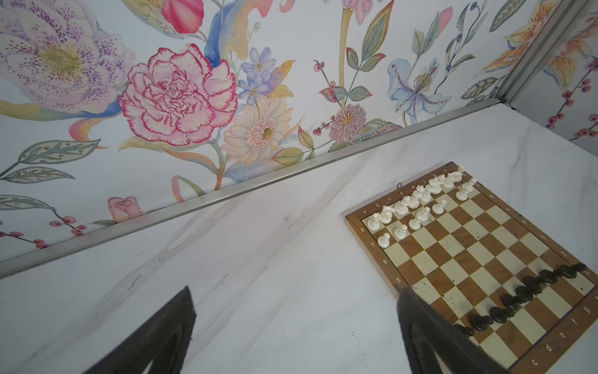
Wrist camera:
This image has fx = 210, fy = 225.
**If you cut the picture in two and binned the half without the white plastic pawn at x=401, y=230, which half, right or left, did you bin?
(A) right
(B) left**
B

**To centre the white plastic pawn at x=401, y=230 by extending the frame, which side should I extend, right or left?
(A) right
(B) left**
A

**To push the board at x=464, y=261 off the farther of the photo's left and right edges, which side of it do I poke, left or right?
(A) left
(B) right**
B

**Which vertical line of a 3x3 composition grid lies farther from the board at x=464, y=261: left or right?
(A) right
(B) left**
B

